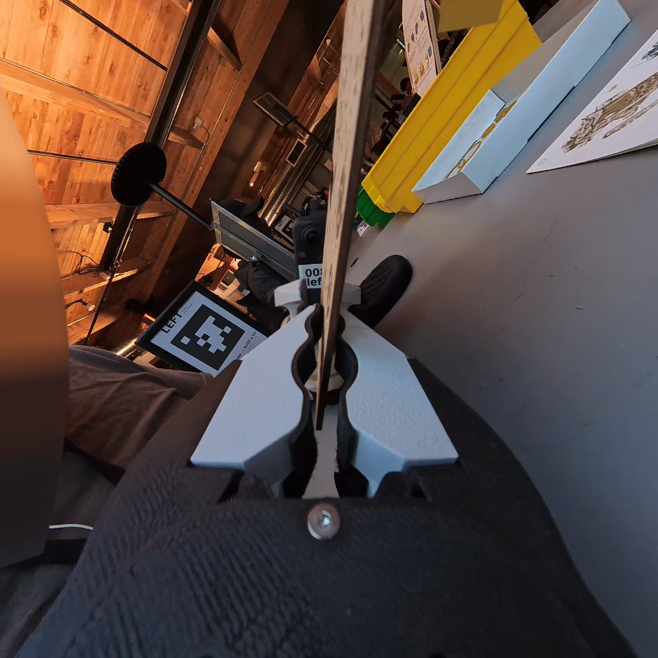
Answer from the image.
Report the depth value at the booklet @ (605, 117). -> 18.6 cm.
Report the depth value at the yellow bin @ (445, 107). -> 41.3 cm.
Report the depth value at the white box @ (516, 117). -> 26.1 cm.
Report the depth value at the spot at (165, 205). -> 475.3 cm.
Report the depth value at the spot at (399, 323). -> 27.6 cm.
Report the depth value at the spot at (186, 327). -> 80.4 cm.
